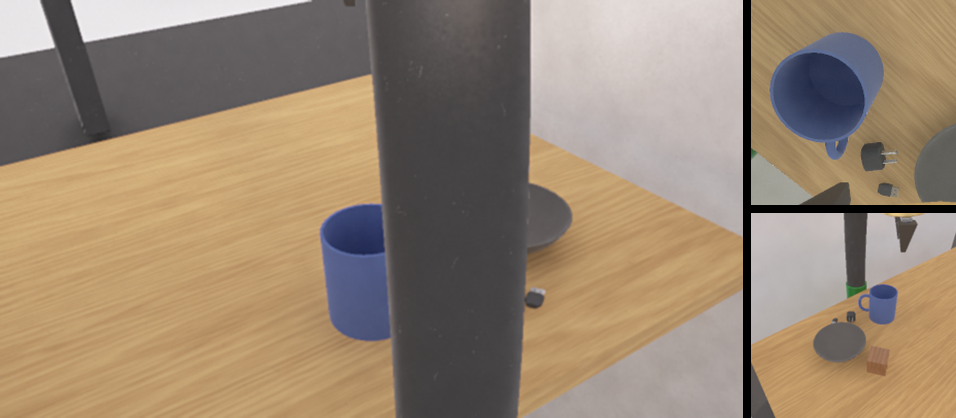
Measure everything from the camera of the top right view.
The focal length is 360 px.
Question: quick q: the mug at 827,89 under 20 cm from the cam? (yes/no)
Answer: no

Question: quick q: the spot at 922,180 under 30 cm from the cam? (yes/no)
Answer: no

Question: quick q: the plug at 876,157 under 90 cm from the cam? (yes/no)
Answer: yes

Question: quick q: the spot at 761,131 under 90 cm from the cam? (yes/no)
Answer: yes

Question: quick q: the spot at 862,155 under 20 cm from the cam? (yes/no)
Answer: no

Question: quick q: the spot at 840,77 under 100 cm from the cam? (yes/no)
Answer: yes

